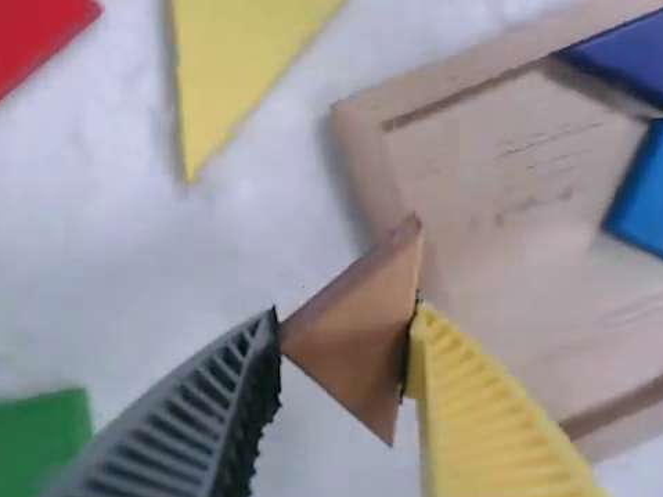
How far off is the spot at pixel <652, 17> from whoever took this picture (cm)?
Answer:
That's 16.5 cm.
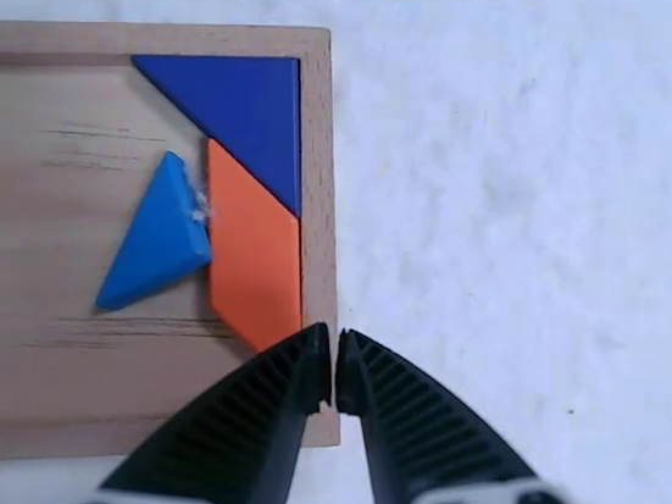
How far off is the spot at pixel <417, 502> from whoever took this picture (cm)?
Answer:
That's 7.6 cm.
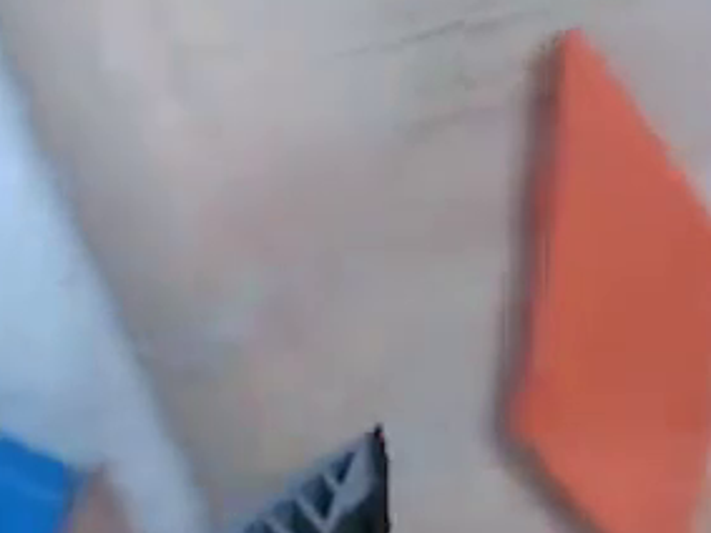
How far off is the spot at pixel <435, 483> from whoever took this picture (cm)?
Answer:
That's 14.8 cm.
